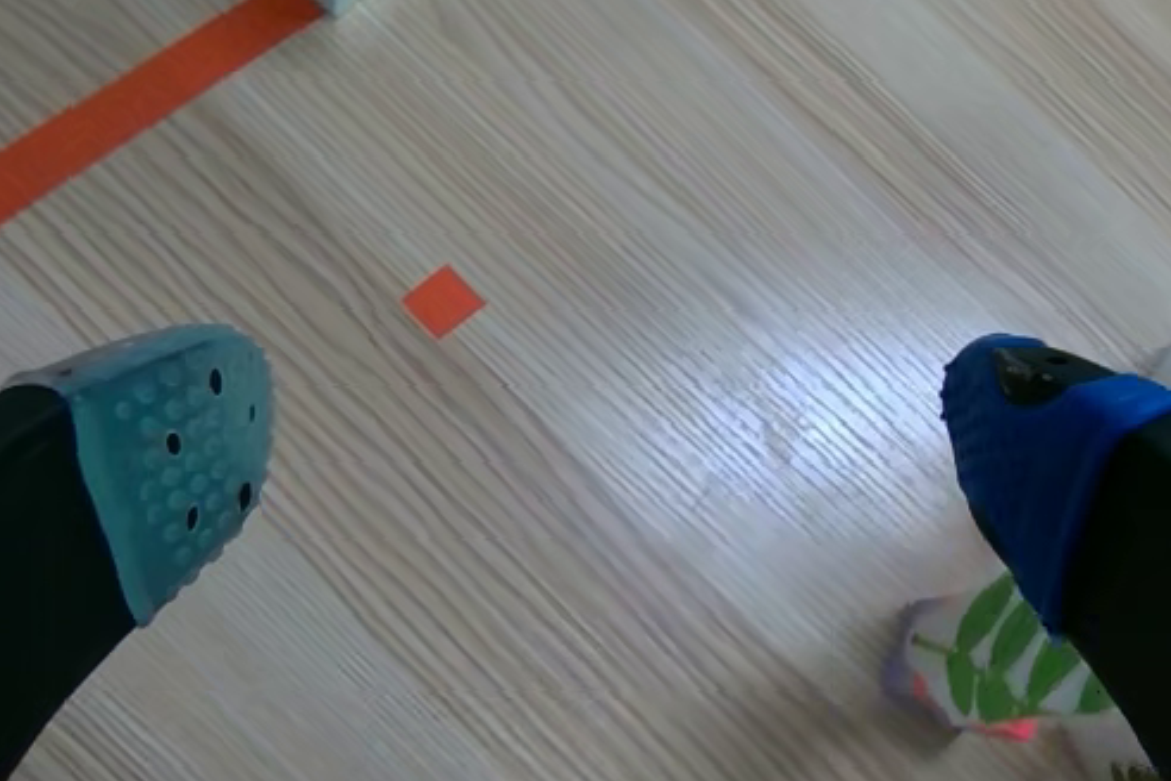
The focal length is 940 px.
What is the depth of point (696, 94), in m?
0.36
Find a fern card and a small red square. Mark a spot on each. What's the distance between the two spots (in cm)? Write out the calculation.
Fern card: at (974, 658), depth ≈ 26.7 cm
Small red square: at (439, 301), depth ≈ 30.7 cm
Difference across the image ≈ 19.5 cm
Depth difference = 30.7 - 26.7 = 4.0 cm
Total distance = √(difference across the image² + depth difference²) = √(19.5² + 4.0²) = 19.9 cm
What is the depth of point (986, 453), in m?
0.11
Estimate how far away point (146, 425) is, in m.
0.09
